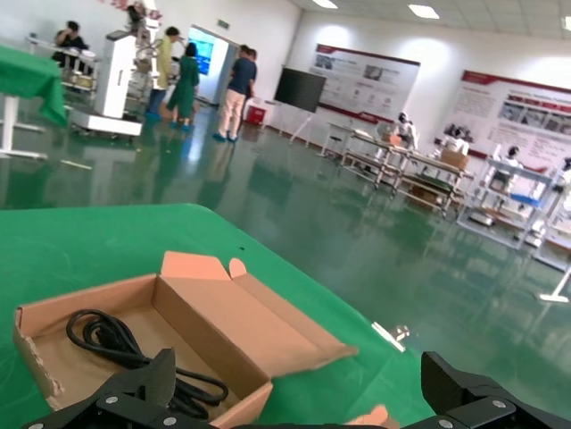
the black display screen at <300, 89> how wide approximately 60.5 cm
